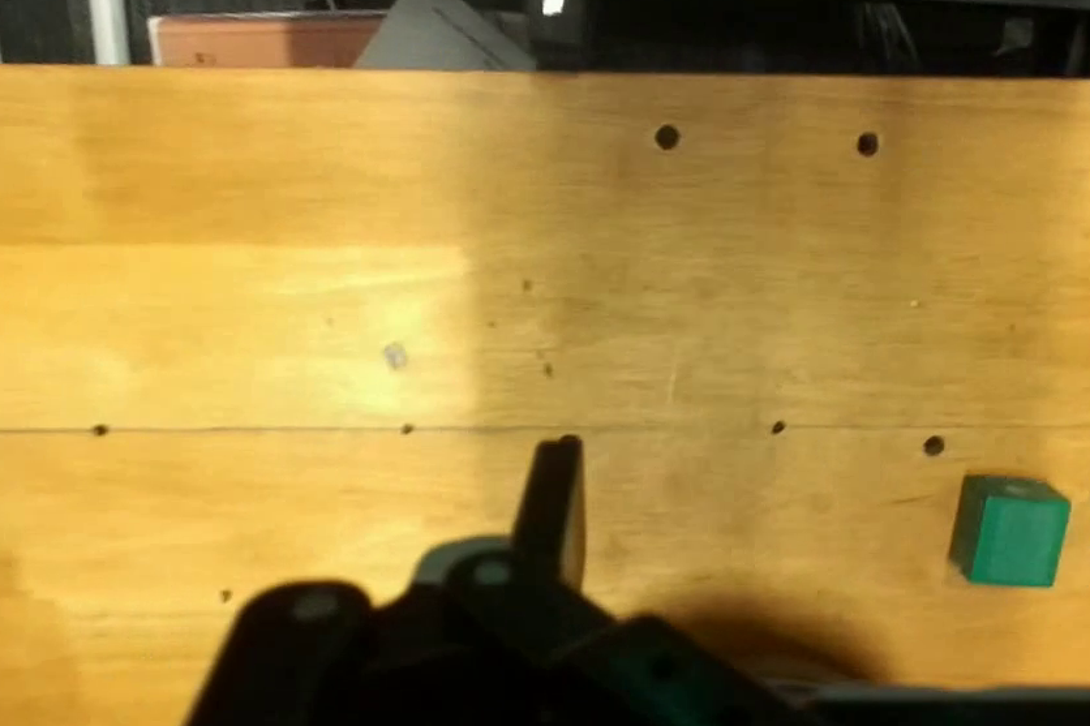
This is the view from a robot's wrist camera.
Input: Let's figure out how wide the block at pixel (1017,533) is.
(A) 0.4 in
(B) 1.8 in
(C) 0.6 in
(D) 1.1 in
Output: (B) 1.8 in
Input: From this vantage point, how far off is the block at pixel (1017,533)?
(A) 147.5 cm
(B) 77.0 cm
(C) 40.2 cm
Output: (C) 40.2 cm
